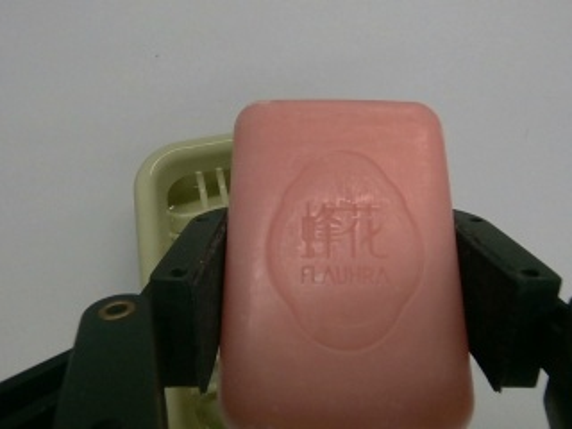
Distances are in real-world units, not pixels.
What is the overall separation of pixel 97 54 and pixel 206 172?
11.6 cm

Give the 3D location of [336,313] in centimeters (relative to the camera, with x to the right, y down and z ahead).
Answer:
(0.9, 1.8, 7.2)

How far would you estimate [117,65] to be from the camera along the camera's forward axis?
0.22 meters

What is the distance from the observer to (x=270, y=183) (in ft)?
0.26

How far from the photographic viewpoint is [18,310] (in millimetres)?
161

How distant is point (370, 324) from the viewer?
71 mm

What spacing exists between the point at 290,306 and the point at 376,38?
0.697ft

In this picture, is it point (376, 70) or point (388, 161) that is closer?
point (388, 161)

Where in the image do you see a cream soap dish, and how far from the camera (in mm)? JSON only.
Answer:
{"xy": [174, 186], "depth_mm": 165}

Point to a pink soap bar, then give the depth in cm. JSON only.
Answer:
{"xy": [347, 269], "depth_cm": 7.4}

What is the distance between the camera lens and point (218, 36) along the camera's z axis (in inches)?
9.07

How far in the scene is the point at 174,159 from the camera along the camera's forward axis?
15.9 centimetres

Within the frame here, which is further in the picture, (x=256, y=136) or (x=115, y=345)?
(x=256, y=136)

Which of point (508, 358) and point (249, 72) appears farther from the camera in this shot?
point (249, 72)

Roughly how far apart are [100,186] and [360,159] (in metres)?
0.15

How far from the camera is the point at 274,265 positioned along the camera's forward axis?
75 millimetres

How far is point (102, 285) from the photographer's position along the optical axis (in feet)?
0.55

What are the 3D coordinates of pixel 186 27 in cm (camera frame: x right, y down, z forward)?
(-5.9, -11.2, 23.2)

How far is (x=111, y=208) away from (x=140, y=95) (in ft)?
0.22
